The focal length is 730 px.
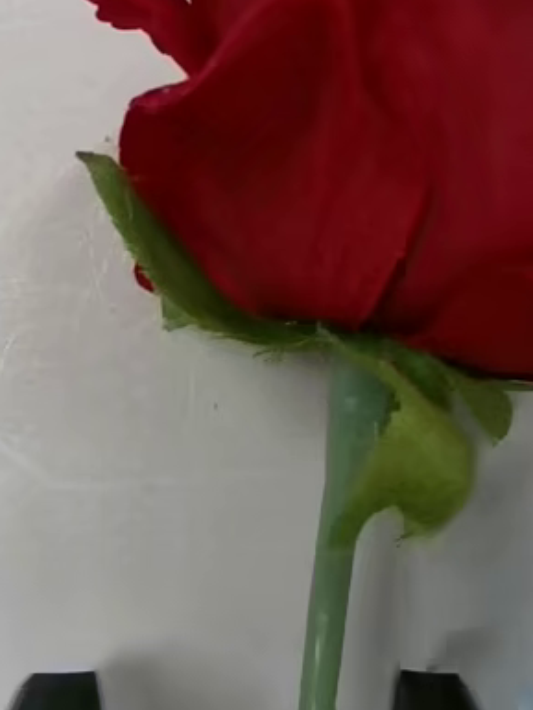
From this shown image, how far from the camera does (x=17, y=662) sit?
11.3 cm

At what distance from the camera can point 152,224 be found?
74 millimetres

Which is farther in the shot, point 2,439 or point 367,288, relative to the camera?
point 2,439

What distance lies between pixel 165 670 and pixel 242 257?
7.4 cm

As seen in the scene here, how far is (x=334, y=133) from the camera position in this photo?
0.064 m

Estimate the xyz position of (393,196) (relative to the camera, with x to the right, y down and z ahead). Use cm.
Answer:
(1.2, -1.5, 6.6)

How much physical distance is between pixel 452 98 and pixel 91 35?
0.276 ft

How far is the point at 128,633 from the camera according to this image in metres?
0.116

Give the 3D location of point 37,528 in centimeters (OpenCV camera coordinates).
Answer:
(-3.7, 2.8, 11.5)

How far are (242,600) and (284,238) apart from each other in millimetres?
70

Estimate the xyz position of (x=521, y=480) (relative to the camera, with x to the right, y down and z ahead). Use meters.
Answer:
(0.044, 0.021, 0.125)

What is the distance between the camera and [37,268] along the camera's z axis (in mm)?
119

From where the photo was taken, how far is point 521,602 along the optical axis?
0.405ft

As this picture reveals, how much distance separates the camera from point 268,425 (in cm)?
12.1

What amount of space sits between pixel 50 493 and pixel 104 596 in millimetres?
19

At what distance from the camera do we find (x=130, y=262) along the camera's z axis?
4.77 inches

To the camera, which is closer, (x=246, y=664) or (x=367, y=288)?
(x=367, y=288)

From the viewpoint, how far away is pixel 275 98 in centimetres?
6.4

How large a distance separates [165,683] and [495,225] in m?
0.088

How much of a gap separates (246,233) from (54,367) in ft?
0.190

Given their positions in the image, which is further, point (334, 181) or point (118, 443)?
point (118, 443)
